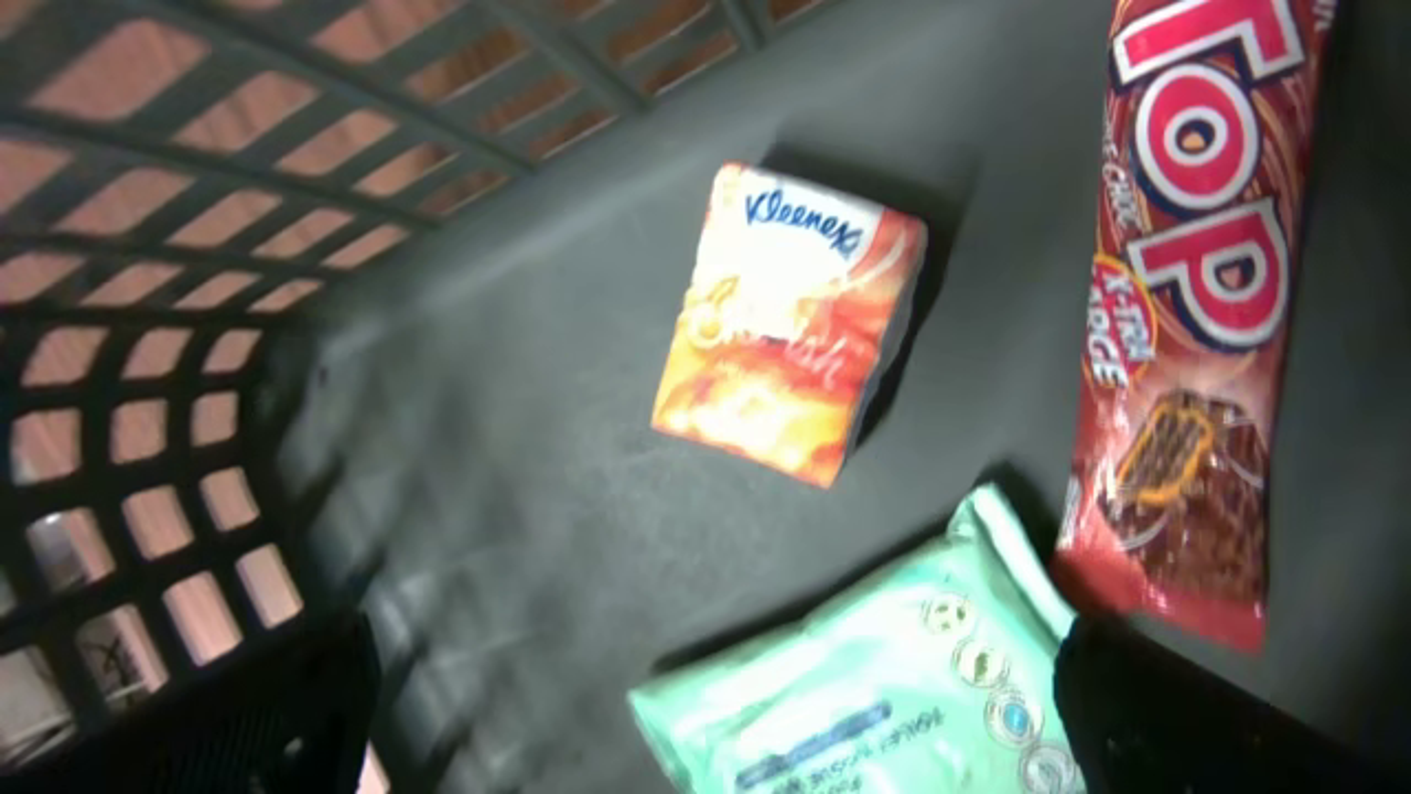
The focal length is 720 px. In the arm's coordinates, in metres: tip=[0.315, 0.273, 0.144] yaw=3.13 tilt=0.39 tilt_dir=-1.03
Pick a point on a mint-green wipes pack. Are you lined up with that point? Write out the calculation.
Mint-green wipes pack: at (885, 695)
Where the gripper would land: (792, 461)
Error right in the picture ~ 0.029 m
Error up in the picture ~ -0.055 m
Picture right, in the arm's axes = (cos(yaw), sin(yaw)) = (cos(3.13), sin(3.13)) = (-1.000, 0.012)
Picture up, in the arm's axes = (-sin(yaw), cos(yaw)) = (-0.012, -1.000)
Move = error right * picture right + error up * picture up = 0.029 * (-1.000, 0.012) + (-0.055) * (-0.012, -1.000) = (-0.028, 0.055) m
Goal = tip + move = (0.315, 0.273) + (-0.028, 0.055) = (0.287, 0.328) m
Length of the move = sqrt((-0.028)**2 + 0.055**2) = 0.062 m
Lined up (within 0.02 m)? 0.062 >= 0.02, so no
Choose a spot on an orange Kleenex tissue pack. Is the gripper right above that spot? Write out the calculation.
Orange Kleenex tissue pack: at (785, 325)
Where the gripper would land: (792, 461)
Error right in the picture ~ 0.001 m
Error up in the picture ~ 0.041 m
Picture right, in the arm's axes = (cos(yaw), sin(yaw)) = (cos(3.13), sin(3.13)) = (-1.000, 0.012)
Picture up, in the arm's axes = (-sin(yaw), cos(yaw)) = (-0.012, -1.000)
Move = error right * picture right + error up * picture up = 0.001 * (-1.000, 0.012) + 0.041 * (-0.012, -1.000) = (-0.001, -0.041) m
Goal = tip + move = (0.315, 0.273) + (-0.001, -0.041) = (0.314, 0.232) m
Length of the move = sqrt((-0.001)**2 + (-0.041)**2) = 0.041 m
Lined up (within 0.02 m)? 0.041 >= 0.02, so no
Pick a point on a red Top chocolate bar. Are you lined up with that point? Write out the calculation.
Red Top chocolate bar: at (1182, 309)
Where the gripper would land: (792, 461)
Error right in the picture ~ 0.094 m
Error up in the picture ~ 0.046 m
Picture right, in the arm's axes = (cos(yaw), sin(yaw)) = (cos(3.13), sin(3.13)) = (-1.000, 0.012)
Picture up, in the arm's axes = (-sin(yaw), cos(yaw)) = (-0.012, -1.000)
Move = error right * picture right + error up * picture up = 0.094 * (-1.000, 0.012) + 0.046 * (-0.012, -1.000) = (-0.095, -0.045) m
Goal = tip + move = (0.315, 0.273) + (-0.095, -0.045) = (0.220, 0.228) m
Length of the move = sqrt((-0.095)**2 + (-0.045)**2) = 0.105 m
Lined up (within 0.02 m)? 0.105 >= 0.02, so no
